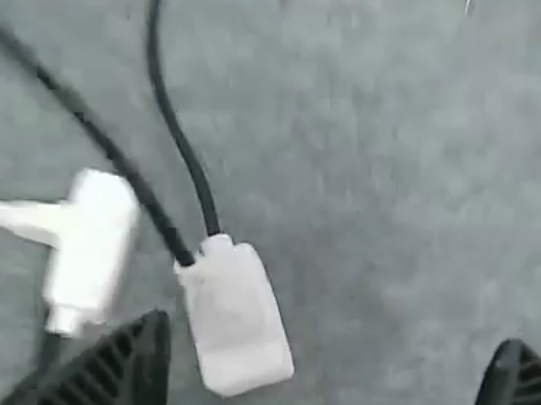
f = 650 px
Pixel (84, 82) or pixel (113, 222): which one is farther away from the camera? pixel (84, 82)
Depth of pixel (329, 74) from the viewer in centimetres? Number only. 30.4
Would you say pixel (144, 199) sits under 20 centimeters away from the camera? no
How far apart, point to point, are pixel (58, 68) and pixel (124, 25) in centimetres? Number only. 3.7
What is the distance between the camera and pixel (58, 68) in centimetres? Number only. 26.7
From the viewpoint of this shot, is pixel (33, 123) under 14 centimeters away? no
Please report the distance between the lens and pixel (124, 25). Answer in centimetres. Number only. 28.4
